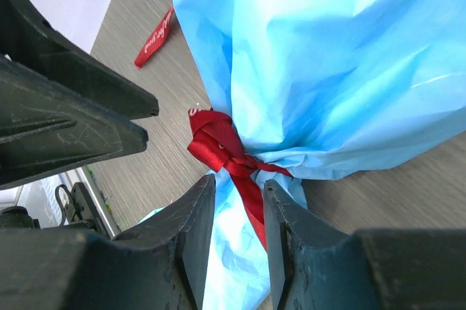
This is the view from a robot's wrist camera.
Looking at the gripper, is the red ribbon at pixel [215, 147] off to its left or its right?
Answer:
left
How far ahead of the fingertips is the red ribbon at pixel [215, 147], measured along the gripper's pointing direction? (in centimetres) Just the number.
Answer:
3.6
